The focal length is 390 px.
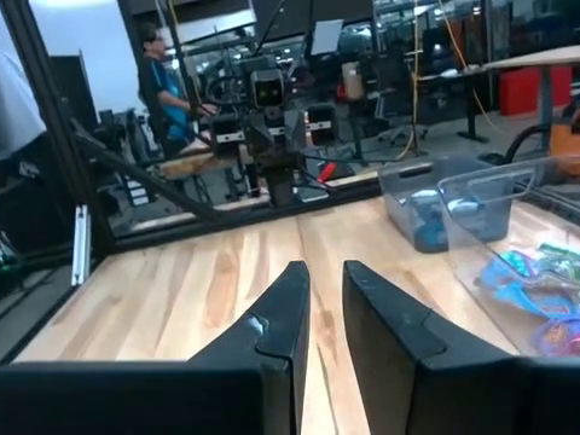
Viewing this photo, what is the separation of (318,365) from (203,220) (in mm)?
481

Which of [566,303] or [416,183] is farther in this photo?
[416,183]

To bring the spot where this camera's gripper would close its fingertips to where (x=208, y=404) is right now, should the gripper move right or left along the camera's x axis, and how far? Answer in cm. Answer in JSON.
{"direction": "left", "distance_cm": 2.0}

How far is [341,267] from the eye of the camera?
51.8 centimetres

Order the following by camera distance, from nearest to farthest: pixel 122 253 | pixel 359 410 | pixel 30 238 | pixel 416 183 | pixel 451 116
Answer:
pixel 359 410
pixel 416 183
pixel 122 253
pixel 30 238
pixel 451 116

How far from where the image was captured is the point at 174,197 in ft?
2.46

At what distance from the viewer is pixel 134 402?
0.04 meters

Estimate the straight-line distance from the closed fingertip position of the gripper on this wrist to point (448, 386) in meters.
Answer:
0.06

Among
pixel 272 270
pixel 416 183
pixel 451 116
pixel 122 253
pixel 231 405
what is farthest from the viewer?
pixel 451 116

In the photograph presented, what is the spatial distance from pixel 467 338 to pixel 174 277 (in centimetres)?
57.8

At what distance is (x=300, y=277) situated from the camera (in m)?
0.09

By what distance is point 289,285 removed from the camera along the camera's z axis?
86 mm

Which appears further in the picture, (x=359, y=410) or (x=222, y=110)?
(x=222, y=110)

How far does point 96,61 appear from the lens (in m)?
2.79

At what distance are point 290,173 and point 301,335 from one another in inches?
26.87

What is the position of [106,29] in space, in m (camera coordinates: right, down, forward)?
(-1.277, -1.311, 2.734)

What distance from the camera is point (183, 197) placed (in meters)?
0.75

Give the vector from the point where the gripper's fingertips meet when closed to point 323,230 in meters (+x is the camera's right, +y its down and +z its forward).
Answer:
(0.043, 0.003, 0.542)

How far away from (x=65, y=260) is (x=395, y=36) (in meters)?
3.54

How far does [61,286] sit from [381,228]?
536mm

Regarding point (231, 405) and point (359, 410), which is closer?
point (231, 405)

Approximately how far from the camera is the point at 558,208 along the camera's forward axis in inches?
20.96

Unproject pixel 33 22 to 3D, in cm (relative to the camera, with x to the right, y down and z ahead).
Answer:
(-41.8, -31.7, 63.7)

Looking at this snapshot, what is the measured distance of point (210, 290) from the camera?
53.7 centimetres

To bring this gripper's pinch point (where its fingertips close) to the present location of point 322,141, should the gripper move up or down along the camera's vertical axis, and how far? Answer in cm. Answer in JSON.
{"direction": "up", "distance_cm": 13.4}

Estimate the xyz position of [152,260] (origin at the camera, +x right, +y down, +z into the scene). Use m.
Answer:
(-0.238, 0.074, 0.687)

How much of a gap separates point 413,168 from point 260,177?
28.5cm
